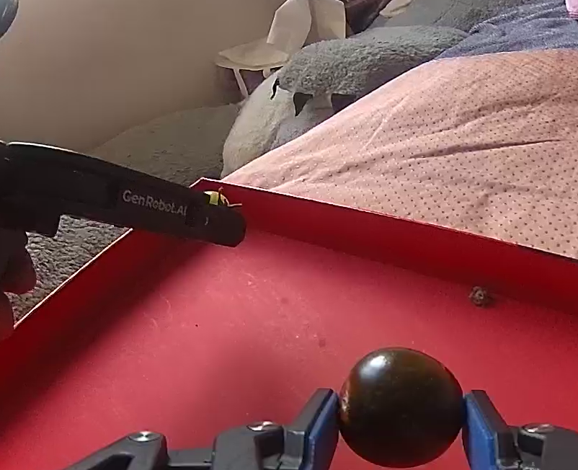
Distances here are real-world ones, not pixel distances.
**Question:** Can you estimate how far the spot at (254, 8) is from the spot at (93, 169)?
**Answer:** 1358 mm

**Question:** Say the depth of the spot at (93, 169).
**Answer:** 175 mm

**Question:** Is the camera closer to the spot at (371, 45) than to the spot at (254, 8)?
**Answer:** Yes

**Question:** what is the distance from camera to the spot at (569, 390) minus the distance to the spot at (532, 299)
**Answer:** -46 mm

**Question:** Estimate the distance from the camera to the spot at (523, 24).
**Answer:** 665 mm

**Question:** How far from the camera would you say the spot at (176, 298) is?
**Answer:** 343 mm

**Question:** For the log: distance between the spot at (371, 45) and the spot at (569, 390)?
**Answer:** 794 mm

